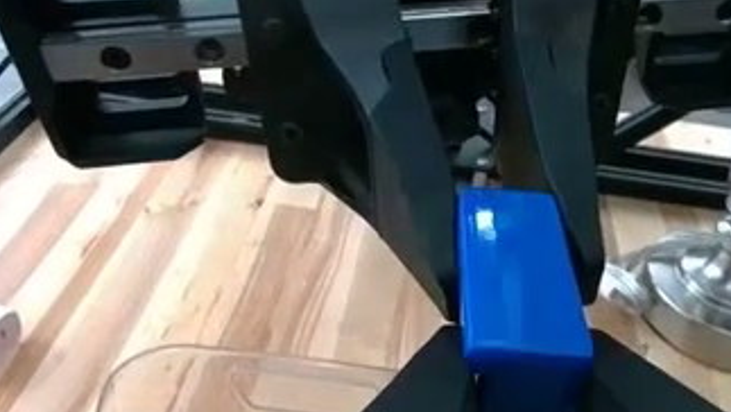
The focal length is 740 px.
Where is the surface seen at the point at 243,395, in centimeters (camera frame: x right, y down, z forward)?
(-7.7, 12.1, 47.3)

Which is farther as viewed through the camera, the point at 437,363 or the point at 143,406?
the point at 143,406

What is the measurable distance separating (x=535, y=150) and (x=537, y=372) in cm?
4.7

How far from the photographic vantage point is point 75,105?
0.178 metres

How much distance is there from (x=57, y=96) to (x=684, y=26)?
145 mm

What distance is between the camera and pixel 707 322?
1.707ft

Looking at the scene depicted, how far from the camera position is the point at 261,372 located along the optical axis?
1.605ft

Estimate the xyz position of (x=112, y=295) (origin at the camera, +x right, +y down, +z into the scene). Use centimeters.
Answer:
(-17.9, 6.5, 54.5)

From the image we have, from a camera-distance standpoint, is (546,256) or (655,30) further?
(655,30)

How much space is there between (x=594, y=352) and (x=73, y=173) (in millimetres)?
651

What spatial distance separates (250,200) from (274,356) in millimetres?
195

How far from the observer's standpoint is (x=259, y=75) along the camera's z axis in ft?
0.517

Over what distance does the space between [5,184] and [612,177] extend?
0.562 m

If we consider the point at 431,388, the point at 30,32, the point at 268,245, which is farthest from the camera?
the point at 268,245

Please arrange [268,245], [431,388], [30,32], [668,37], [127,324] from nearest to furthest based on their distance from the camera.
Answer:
[431,388] → [30,32] → [668,37] → [127,324] → [268,245]

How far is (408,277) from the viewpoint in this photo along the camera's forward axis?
58.5cm

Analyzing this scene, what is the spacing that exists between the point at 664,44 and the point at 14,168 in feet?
2.020

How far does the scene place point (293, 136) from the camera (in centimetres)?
16.6

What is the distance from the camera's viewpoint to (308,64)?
0.149 meters

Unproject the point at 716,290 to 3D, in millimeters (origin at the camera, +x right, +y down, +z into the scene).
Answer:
(272, 65, 538)

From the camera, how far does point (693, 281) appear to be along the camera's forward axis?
0.549 meters

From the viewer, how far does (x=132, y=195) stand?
25.62 inches

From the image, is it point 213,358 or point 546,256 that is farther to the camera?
point 213,358
